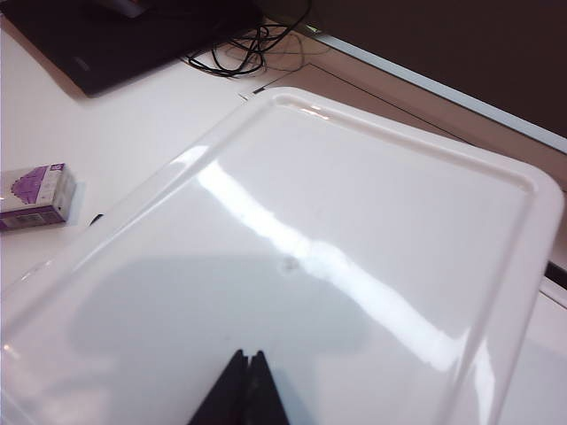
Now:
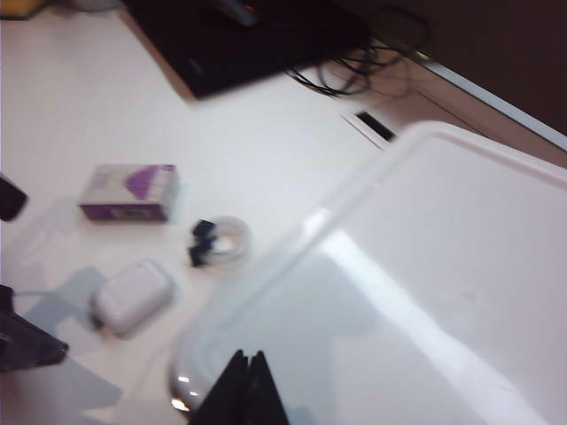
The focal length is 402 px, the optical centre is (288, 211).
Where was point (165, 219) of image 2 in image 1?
[62, 220]
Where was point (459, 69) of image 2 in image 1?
[344, 36]
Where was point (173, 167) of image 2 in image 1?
[63, 166]
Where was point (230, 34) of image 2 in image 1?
[117, 28]
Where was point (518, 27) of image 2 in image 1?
out of view
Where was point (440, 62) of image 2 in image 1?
[327, 32]
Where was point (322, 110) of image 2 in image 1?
[219, 91]
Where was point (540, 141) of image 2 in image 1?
[423, 93]
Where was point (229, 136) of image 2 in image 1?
[125, 129]
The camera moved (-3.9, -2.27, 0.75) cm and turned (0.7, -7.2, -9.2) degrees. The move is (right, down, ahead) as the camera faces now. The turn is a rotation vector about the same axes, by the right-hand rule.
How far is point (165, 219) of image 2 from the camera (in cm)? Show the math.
Same point in image 1: (62, 220)
Lens distortion: small
Without the rotation = (62, 220) rotated by (-0.7, 7.2, 9.2) degrees = (125, 194)
Disparity in x = 125 - 165 = -40 px
Pixels from centre = 125 - 288 = -163 px
Depth = (focal length * move right - pixels from centre * move ahead) / disparity = (402 * (-3.9) - (-163) * 0.75) / (-40) = (-1567.8 - (-122.25)) / (-40) = -1445.55 / (-40) = 36.1 cm
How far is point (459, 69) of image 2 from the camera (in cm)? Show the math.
Same point in image 1: (344, 36)
Lens distortion: small
Without the rotation = (344, 36) rotated by (-0.7, 7.2, 9.2) degrees = (424, 52)
Disparity in x = 424 - 459 = -35 px
Pixels from centre = 424 - 288 = 136 px
Depth = (focal length * move right - pixels from centre * move ahead) / disparity = (402 * (-3.9) - 136 * 0.75) / (-35) = (-1567.8 - 102) / (-35) = -1669.8 / (-35) = 47.7 cm
